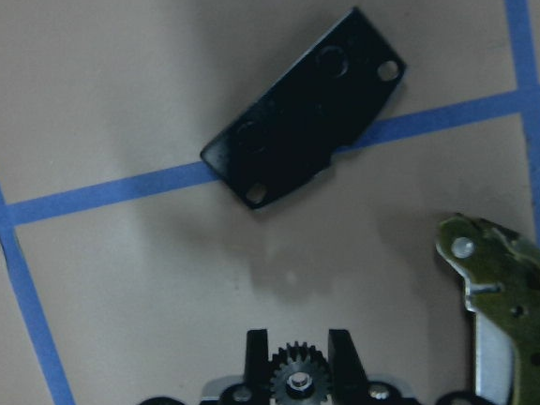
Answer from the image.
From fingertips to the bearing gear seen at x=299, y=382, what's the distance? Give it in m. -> 0.010 metres
